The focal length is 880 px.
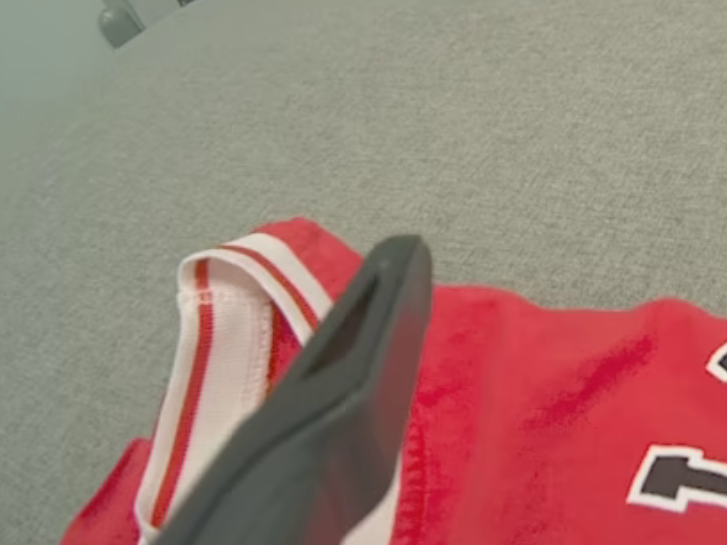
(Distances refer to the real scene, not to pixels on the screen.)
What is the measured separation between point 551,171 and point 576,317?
10.3 centimetres

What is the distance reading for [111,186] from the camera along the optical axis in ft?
1.47

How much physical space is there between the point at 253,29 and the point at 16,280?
0.21m

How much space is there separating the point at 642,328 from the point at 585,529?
5.1 centimetres

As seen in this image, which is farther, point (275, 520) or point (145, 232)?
point (145, 232)

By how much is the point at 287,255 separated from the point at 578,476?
0.11 metres

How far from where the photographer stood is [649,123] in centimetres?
28.5

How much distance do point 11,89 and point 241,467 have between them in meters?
1.10

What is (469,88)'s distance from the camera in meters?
0.36

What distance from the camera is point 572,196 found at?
0.909 feet

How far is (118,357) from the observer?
335mm

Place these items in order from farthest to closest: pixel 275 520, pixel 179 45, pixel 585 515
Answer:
1. pixel 179 45
2. pixel 585 515
3. pixel 275 520

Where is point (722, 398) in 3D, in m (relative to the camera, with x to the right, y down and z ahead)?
(0.070, 0.026, 0.166)

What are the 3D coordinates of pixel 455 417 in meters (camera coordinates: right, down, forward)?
(0.020, 0.031, 0.193)

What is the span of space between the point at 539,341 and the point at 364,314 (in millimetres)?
102

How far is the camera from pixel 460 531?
0.17 metres

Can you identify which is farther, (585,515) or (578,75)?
(578,75)

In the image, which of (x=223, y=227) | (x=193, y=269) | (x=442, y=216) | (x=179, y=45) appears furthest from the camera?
(x=179, y=45)

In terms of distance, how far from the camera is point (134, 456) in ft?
0.83

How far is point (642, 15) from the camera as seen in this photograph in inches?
13.62

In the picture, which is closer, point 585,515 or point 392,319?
point 392,319

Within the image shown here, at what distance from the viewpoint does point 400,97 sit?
14.99 inches

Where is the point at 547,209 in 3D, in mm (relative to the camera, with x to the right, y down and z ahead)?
(59, -20, 277)
